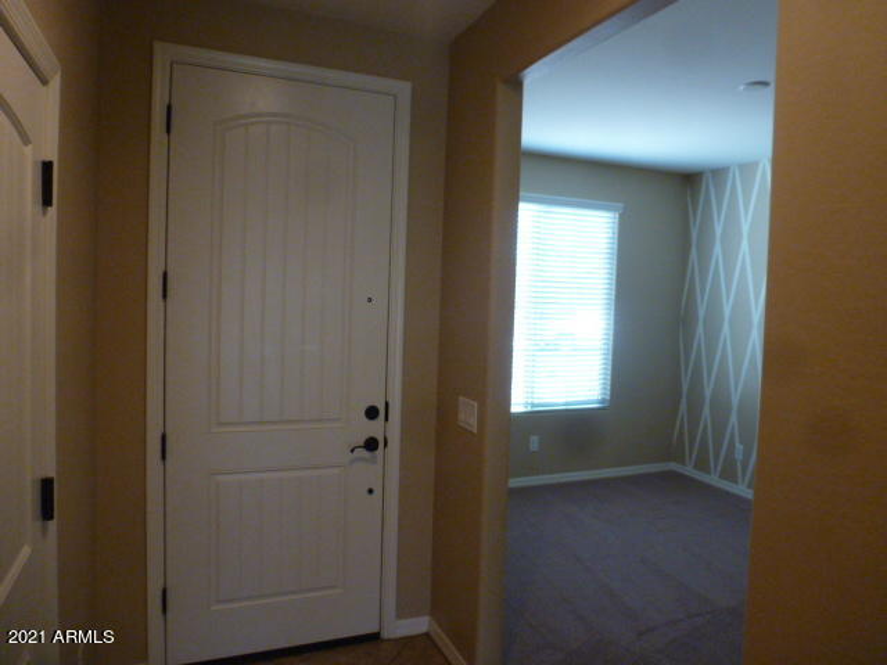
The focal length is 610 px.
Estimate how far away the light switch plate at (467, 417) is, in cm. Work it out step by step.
Endpoints: (468, 398), (467, 431)
Real size ≈ 13.6 cm
Apparent size = √((468 - 467)² + (431 - 398)²) = 33 px
Distance = focal length × real size / apparent size = 610 × 13.6 / 33 = 251.4 cm
